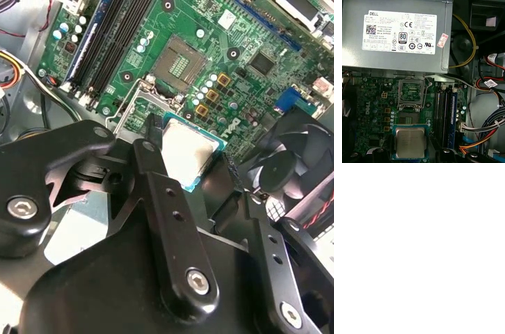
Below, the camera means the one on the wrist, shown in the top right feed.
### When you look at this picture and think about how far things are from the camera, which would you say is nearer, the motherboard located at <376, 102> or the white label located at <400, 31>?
The closer one is the white label.

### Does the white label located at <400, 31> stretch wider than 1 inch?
Yes

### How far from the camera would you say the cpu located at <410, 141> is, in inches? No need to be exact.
Roughly 6 inches from the viewpoint.

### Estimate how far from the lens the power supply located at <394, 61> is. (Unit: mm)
Roughly 158 millimeters.

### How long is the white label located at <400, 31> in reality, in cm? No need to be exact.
Around 8 centimeters long.

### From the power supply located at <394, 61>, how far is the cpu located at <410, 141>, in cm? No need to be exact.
It's about 8 centimeters.

